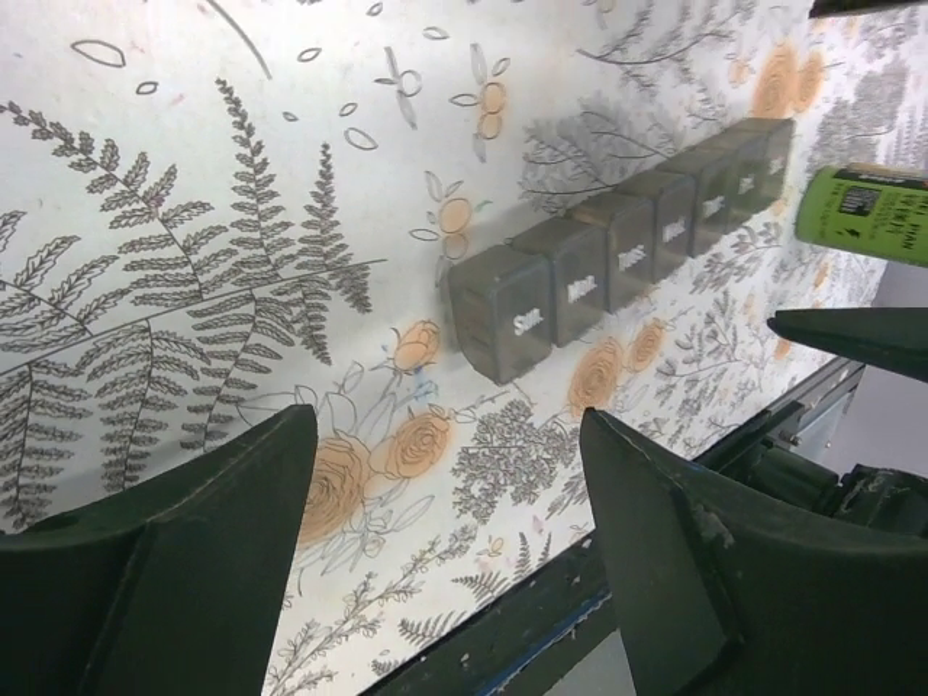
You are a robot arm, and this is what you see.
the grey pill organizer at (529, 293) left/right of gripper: Right.
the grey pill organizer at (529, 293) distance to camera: 18.0 cm.
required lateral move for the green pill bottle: Right.
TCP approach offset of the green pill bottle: 20.3 cm.
